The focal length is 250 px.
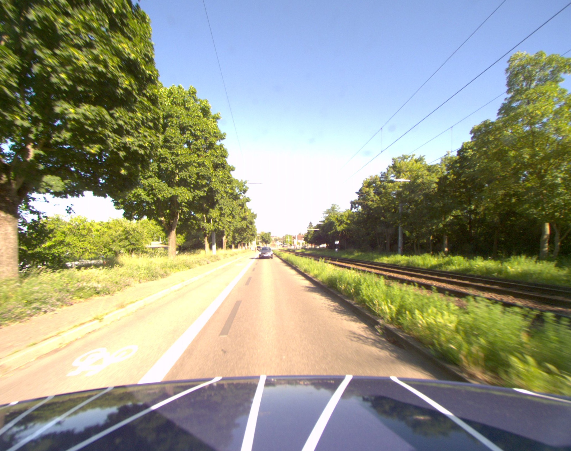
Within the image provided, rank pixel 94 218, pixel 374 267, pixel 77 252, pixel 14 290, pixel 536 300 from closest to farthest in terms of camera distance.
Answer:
1. pixel 14 290
2. pixel 536 300
3. pixel 374 267
4. pixel 77 252
5. pixel 94 218

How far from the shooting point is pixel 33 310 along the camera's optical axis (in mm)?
5179

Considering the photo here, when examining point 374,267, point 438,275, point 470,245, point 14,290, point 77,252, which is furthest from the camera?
point 77,252

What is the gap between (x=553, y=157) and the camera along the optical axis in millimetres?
16243

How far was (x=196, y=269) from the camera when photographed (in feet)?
57.6

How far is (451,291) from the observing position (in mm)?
9178

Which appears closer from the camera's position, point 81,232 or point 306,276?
point 306,276

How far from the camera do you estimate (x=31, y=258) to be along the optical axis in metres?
10.0

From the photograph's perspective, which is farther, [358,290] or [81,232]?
[81,232]

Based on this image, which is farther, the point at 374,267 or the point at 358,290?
the point at 374,267

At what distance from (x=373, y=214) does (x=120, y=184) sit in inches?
1527

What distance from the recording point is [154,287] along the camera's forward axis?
9733mm

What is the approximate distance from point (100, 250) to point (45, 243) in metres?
41.3

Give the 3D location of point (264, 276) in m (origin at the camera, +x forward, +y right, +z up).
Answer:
(13.81, -1.24, -2.84)

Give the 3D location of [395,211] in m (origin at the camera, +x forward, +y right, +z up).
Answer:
(38.60, 15.70, 1.81)

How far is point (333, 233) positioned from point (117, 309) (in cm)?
7543

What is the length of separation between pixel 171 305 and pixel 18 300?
3403mm

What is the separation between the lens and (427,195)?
2765 cm

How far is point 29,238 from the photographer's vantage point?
9.38m

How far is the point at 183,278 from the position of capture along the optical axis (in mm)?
12728

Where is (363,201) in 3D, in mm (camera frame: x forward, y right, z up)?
(40232, 11629, 3441)

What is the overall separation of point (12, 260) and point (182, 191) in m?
9.52

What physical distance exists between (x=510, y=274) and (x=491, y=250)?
22.4 meters
